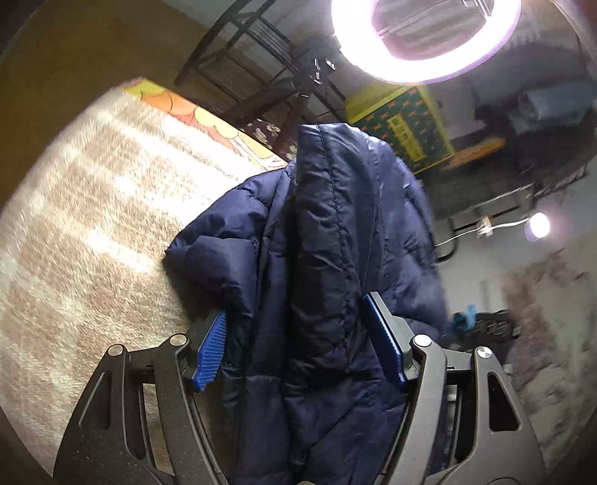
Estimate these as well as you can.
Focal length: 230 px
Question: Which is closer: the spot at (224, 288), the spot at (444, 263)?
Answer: the spot at (224, 288)

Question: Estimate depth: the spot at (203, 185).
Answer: about 148 millimeters

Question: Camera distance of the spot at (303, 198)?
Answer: about 106 millimeters

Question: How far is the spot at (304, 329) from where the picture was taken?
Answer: about 95 millimeters

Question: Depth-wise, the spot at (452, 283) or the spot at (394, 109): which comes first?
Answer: the spot at (394, 109)

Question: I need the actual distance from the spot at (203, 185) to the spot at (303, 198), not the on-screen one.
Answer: about 83 millimeters

